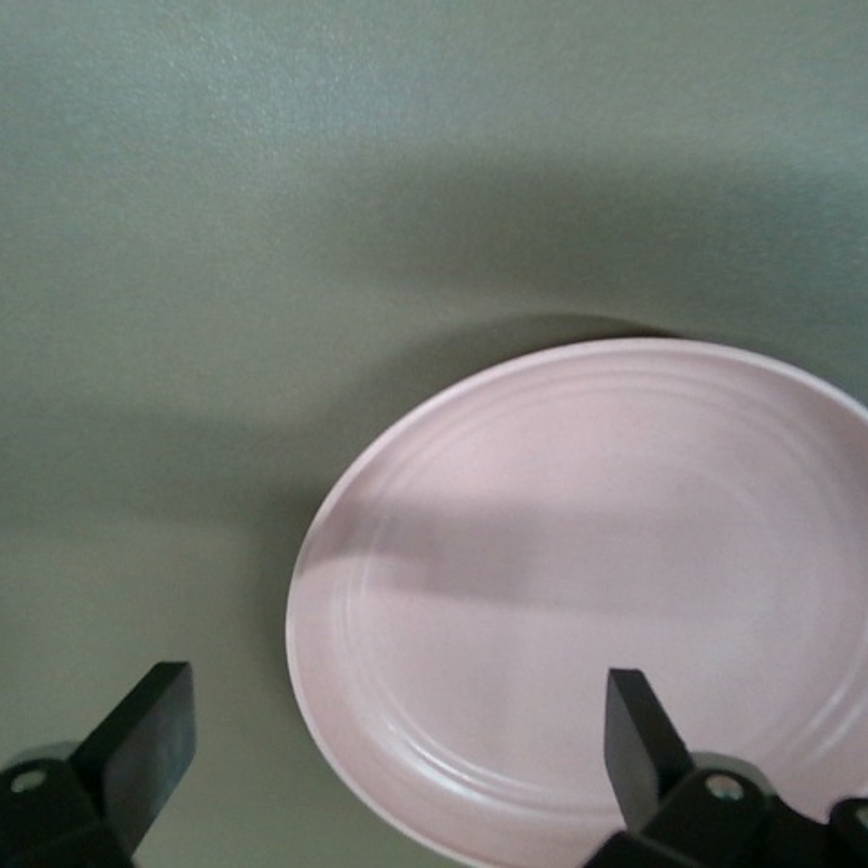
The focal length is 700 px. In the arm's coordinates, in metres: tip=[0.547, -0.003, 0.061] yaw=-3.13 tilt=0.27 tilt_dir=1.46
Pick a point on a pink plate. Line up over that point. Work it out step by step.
Pink plate: at (682, 510)
Going straight down, the gripper lands at: (418, 566)
Offset right in the image ≈ 0.081 m
Offset up in the image ≈ 0.019 m
Image right, in the arm's axes = (cos(yaw), sin(yaw)) = (cos(-3.13), sin(-3.13)) = (-1.000, -0.012)
Image up, in the arm's axes = (-sin(yaw), cos(yaw)) = (0.012, -1.000)
Move = offset right × image right + offset up × image up = 0.081 × (-1.000, -0.012) + 0.019 × (0.012, -1.000) = (-0.081, -0.020) m
Goal = tip + move = (0.547, -0.003) + (-0.081, -0.020) = (0.466, -0.023) m
Length of the move = √((-0.081)² + (-0.020)²) = 0.083 m
Already lined up (within 0.02 m)? 0.083 ≥ 0.02, so no
